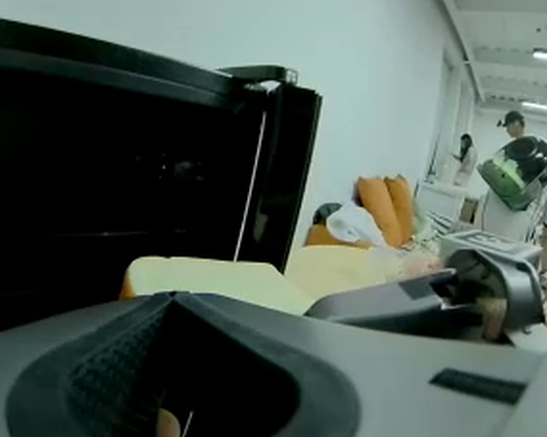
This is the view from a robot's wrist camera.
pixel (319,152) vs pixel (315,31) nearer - pixel (315,31)
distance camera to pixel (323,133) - 1.5m
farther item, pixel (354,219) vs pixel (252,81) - pixel (354,219)
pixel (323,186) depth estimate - 1.6m
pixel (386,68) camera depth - 1.8m
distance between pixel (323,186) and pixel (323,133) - 0.3m
